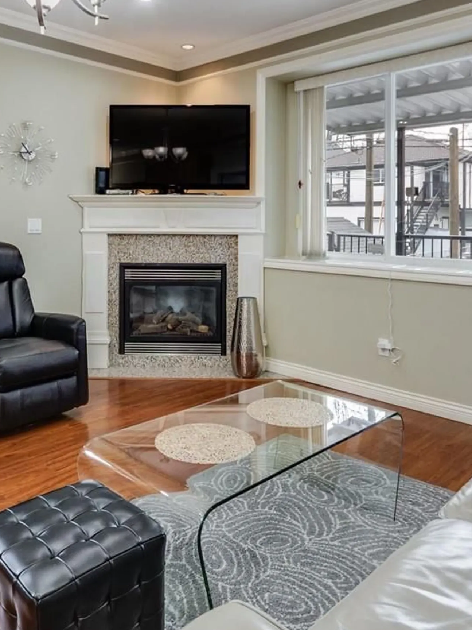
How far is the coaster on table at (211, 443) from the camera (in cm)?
200.8
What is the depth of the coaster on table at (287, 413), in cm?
231.1
